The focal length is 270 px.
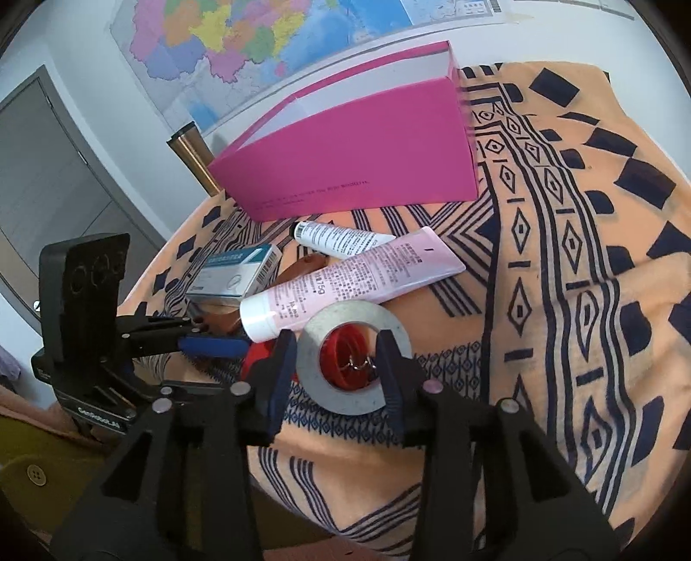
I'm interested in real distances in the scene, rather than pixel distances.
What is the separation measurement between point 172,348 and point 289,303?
0.11 metres

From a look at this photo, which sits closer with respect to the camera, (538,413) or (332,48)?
(538,413)

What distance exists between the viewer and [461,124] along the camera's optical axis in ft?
0.49

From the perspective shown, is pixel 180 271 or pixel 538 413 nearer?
pixel 538 413

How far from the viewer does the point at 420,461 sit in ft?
0.31

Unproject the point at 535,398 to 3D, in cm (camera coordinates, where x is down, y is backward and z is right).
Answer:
(6.0, -8.8, 9.4)

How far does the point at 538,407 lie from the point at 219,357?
9.14 inches

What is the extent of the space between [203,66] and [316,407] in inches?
28.39

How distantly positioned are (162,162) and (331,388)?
111.3cm

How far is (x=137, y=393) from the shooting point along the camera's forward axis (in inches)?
4.26

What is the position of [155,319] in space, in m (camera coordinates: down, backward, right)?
(0.043, -0.198, -0.163)

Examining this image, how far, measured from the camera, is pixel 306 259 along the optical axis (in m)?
0.22

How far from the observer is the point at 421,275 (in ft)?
0.53

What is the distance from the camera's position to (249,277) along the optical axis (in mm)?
236

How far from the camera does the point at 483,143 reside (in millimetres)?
243

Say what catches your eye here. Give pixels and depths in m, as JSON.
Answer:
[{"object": "grey tape roll", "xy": [354, 358], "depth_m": 0.129}]

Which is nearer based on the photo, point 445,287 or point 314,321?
point 314,321

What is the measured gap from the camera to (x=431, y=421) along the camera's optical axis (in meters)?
0.07
